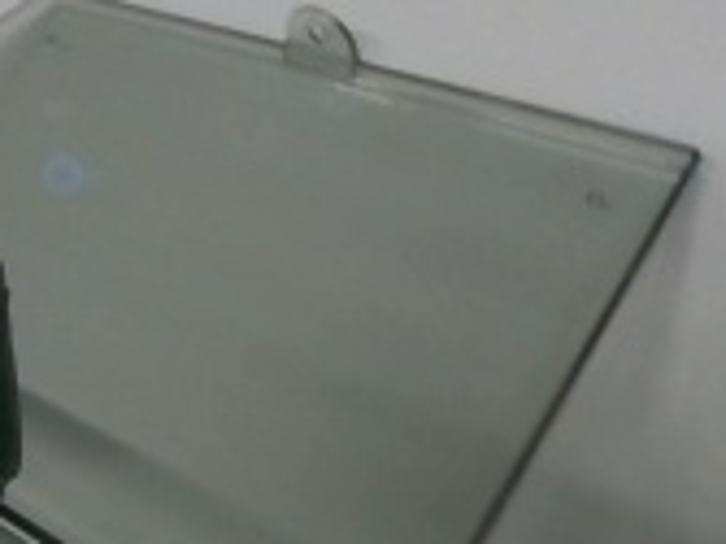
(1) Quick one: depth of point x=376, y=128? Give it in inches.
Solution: Approximately 8.3 in
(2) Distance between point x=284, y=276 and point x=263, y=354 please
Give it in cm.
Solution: Approximately 1.8 cm
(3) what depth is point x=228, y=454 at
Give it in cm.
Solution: Approximately 18.3 cm
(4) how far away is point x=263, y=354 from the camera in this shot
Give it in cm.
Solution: Approximately 19.2 cm
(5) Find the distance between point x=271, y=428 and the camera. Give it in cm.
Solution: Approximately 18.3 cm
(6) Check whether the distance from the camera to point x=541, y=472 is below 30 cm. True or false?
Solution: True
